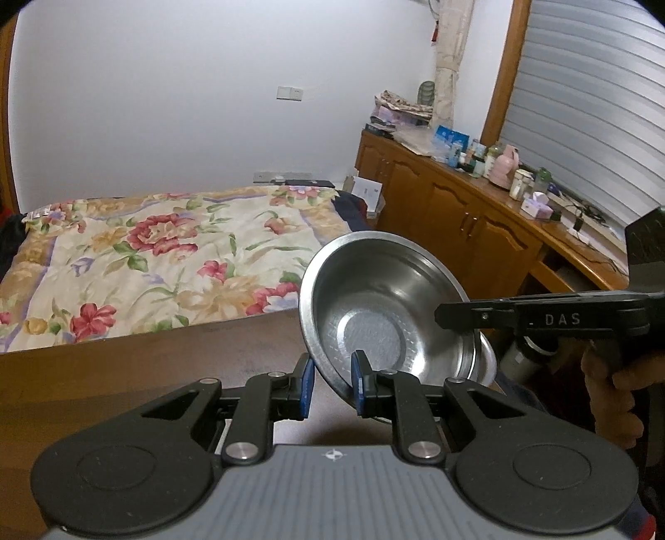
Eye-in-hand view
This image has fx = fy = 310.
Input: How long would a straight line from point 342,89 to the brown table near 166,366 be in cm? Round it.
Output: 216 centimetres
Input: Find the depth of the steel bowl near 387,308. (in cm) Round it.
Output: 23 centimetres
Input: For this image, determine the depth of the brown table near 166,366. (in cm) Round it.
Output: 29 centimetres
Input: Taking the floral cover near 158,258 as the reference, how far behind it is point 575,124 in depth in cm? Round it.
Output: 26 centimetres
